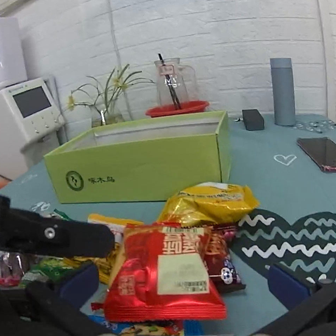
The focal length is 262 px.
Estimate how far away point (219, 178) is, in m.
0.333
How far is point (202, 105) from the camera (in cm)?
68.8
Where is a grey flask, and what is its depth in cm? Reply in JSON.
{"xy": [282, 91], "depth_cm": 60.9}
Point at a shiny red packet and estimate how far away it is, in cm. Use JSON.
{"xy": [165, 272], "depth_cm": 17.8}
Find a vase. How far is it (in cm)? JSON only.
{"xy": [111, 110], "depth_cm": 76.1}
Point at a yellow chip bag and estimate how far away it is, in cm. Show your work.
Location: (212, 201)
Edges: (163, 207), (258, 200)
Size in the image = sqrt((258 - 163)^2 + (207 - 200)^2) = 95 px
Actual size ≈ 10.6 cm
Depth = focal length * actual size / size in the image = 262 * 10.6 / 95 = 29.2 cm
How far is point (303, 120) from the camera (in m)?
0.678
